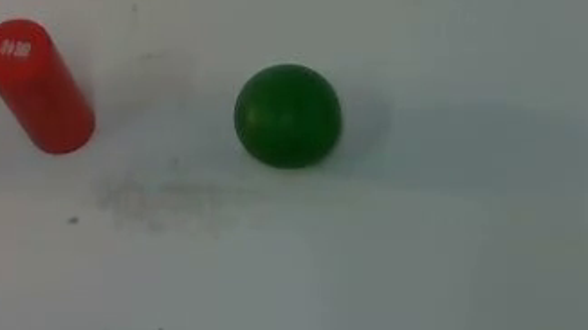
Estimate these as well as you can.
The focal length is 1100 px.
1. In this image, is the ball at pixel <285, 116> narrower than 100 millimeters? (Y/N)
Y
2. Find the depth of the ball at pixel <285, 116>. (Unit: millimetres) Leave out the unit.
444
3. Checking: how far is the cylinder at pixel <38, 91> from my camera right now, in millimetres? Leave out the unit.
436
